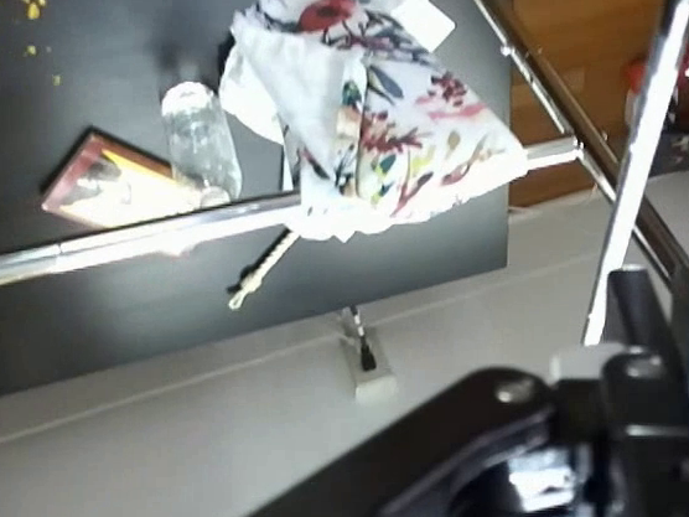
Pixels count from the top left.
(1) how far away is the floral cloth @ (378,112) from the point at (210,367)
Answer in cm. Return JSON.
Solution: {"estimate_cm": 118.2}
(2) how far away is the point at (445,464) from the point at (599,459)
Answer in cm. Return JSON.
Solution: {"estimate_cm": 2.5}
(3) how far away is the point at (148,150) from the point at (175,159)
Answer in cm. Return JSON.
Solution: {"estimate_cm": 5.1}
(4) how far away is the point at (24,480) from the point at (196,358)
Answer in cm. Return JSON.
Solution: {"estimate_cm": 35.1}
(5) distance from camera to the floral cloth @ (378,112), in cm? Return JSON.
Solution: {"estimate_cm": 69.4}
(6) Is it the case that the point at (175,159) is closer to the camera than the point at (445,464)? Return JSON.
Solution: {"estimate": false}
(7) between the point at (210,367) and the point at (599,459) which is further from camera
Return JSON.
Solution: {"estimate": "point at (210,367)"}
